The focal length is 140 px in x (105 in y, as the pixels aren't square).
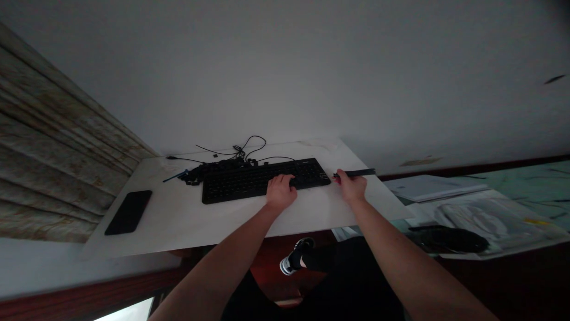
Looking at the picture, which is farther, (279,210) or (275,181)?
(275,181)

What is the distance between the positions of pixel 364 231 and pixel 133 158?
32.21 inches

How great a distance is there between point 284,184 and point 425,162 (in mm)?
1102

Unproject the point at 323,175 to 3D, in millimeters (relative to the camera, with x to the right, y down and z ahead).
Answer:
(125, 70, 513)

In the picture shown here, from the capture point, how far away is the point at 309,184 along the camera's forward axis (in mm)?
474

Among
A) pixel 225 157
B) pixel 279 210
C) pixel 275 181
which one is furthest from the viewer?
pixel 225 157

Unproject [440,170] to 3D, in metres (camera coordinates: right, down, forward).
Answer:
(0.947, 0.087, 1.052)

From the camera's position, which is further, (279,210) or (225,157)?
(225,157)

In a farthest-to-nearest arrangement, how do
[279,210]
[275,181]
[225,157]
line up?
[225,157] → [275,181] → [279,210]

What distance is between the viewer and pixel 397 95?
3.094ft

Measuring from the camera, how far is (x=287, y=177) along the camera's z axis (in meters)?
0.421

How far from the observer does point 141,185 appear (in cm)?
43.7

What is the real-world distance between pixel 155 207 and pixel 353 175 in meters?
0.620

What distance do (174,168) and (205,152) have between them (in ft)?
0.468

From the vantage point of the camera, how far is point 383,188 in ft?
1.658

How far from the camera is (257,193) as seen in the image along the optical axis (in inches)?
17.68

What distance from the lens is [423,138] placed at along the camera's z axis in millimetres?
1057

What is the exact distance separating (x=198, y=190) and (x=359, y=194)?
1.582ft

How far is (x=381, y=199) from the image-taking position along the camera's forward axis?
486mm

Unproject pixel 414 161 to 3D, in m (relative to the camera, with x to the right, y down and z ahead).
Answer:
(0.808, 0.008, 1.051)

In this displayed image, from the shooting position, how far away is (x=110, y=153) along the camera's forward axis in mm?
384

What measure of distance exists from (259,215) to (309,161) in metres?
0.304
